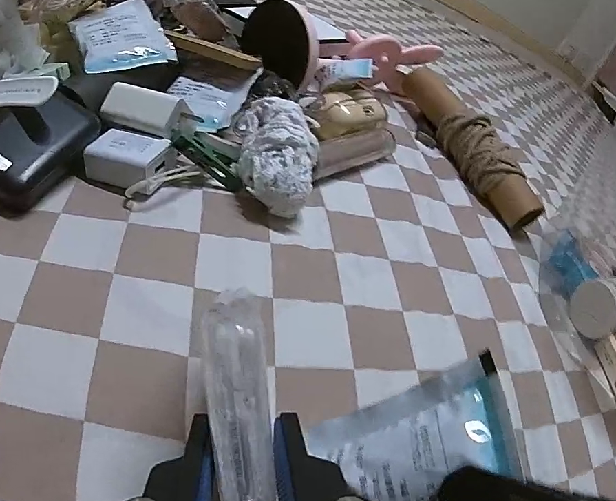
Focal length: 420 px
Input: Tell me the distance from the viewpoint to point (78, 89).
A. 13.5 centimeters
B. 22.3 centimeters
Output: B.
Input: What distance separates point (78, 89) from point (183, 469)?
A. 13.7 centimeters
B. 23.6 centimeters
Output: B.
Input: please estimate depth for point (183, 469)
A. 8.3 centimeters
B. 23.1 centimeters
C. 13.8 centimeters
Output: A.
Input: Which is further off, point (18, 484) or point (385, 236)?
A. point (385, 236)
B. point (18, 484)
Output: A.
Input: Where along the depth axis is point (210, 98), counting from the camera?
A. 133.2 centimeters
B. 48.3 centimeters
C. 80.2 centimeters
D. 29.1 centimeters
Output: D.
